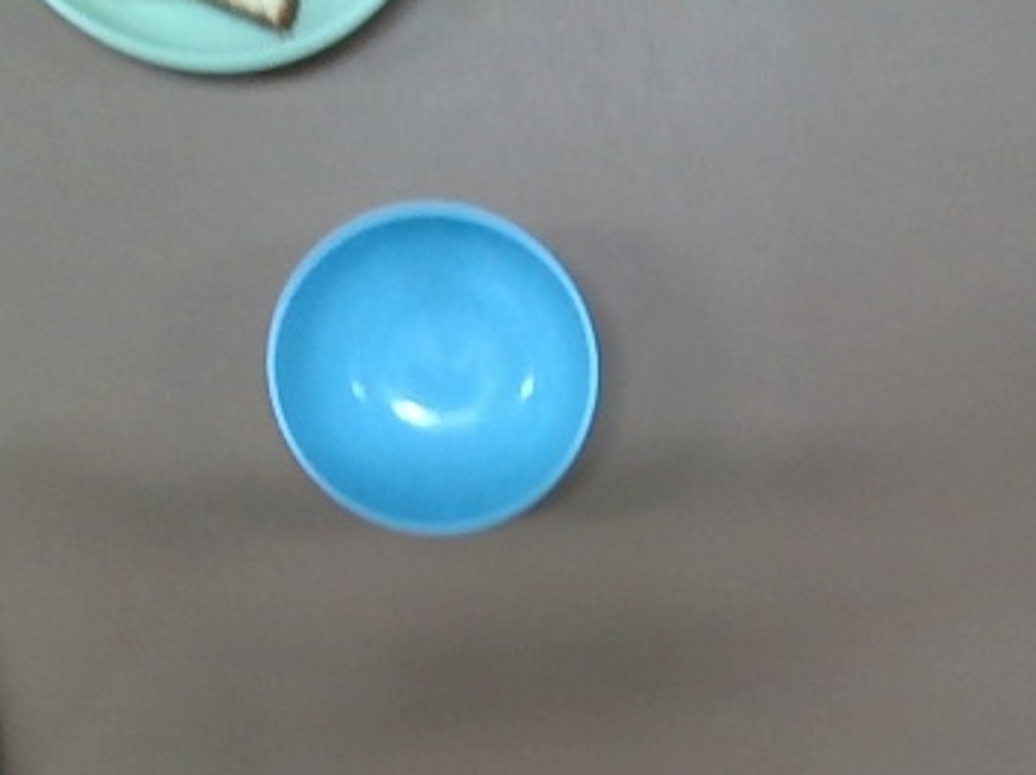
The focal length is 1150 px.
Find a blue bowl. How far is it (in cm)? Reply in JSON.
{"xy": [430, 365], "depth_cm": 50.5}
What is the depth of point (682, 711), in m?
0.561
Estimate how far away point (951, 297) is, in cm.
51.6
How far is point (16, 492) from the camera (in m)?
0.528
